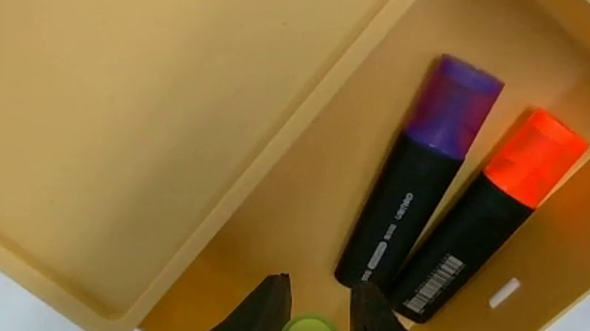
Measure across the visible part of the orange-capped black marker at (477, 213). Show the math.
Real size ≈ 2.5 cm
Edges: (460, 199), (506, 239)
Apparent size = sqrt((506 - 460)^2 + (239 - 199)^2) = 61 px
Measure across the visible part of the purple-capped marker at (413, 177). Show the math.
Real size ≈ 2.6 cm
Edges: (385, 163), (443, 193)
Apparent size = sqrt((443 - 385)^2 + (193 - 163)^2) = 65 px
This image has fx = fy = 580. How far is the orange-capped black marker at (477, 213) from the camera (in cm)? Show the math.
Distance from the camera = focal length * real size / apparent size = 580 * 2.5 / 61 = 23.8 cm
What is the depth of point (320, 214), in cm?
25.2
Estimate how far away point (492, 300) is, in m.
0.229
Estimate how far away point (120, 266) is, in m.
0.190
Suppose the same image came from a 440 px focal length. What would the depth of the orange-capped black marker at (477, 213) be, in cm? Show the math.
Distance from the camera = focal length * real size / apparent size = 440 * 2.5 / 61 = 18.0 cm
